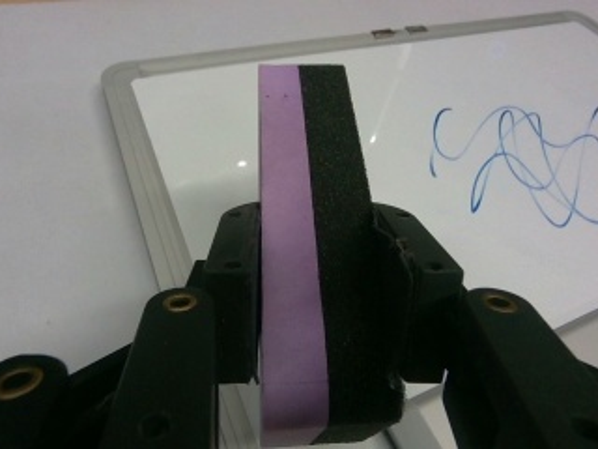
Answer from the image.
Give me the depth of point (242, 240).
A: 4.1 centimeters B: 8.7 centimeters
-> B
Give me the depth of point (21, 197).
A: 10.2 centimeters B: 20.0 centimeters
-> B
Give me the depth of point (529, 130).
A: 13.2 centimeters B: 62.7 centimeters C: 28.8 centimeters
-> C
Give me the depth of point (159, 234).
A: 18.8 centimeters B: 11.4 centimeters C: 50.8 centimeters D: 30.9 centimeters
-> A
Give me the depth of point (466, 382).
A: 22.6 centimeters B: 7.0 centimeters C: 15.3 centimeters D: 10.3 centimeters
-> B
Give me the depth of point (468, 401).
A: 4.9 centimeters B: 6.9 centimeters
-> B
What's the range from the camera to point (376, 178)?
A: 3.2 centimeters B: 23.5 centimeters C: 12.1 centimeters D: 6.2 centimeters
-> B
